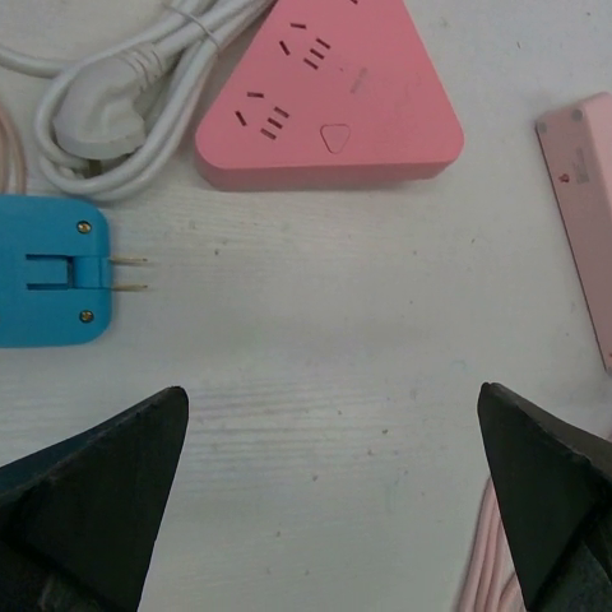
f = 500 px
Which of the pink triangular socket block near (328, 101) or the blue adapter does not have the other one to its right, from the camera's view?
the pink triangular socket block
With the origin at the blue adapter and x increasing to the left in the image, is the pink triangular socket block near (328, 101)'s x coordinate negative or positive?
negative
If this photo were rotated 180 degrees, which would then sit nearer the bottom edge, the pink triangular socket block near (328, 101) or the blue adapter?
the pink triangular socket block
